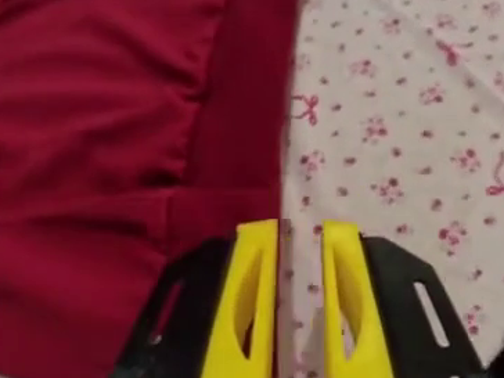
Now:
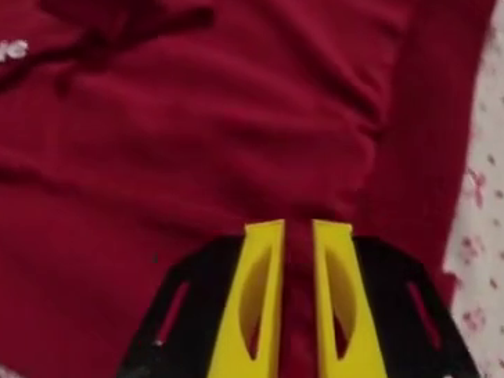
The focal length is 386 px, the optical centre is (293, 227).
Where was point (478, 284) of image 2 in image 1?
[323, 195]
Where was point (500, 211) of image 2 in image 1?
[339, 121]
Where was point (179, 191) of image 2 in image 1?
[66, 196]
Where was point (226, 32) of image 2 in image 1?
[90, 66]
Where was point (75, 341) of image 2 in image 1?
[15, 332]
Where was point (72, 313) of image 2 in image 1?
[11, 312]
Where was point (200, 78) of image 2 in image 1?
[73, 108]
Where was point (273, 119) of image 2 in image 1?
[118, 117]
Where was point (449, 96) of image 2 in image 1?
[262, 41]
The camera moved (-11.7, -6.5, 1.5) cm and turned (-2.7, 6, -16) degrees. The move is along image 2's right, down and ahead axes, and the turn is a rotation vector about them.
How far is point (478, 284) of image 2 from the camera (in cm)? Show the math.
Match in image 1: (323, 195)
Lens distortion: too large to triangulate
Depth ≈ 23.0 cm
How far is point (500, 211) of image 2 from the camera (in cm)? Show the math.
Match in image 1: (339, 121)
Lens distortion: too large to triangulate
Depth ≈ 24.4 cm
